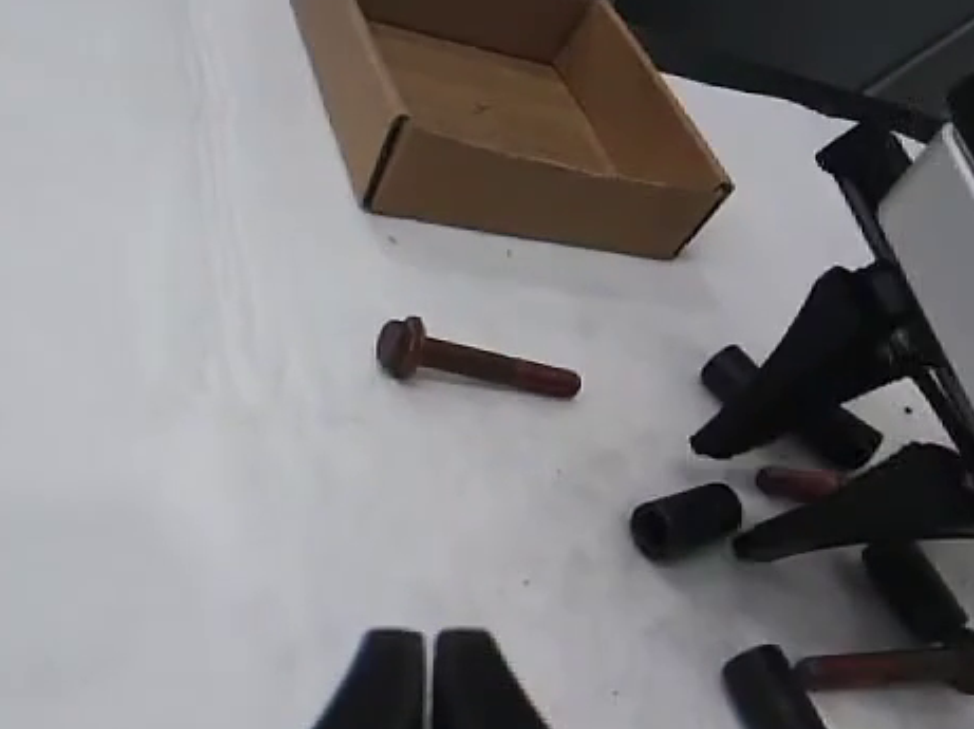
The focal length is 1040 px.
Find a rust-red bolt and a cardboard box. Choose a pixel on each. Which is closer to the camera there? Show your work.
Rust-red bolt: at (968, 664), depth ≈ 32.5 cm
Cardboard box: at (493, 98), depth ≈ 49.0 cm
Comparison: 32.5 < 49.0
Closer: rust-red bolt
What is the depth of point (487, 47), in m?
0.52
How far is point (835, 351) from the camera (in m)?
0.30
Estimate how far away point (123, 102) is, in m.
0.38
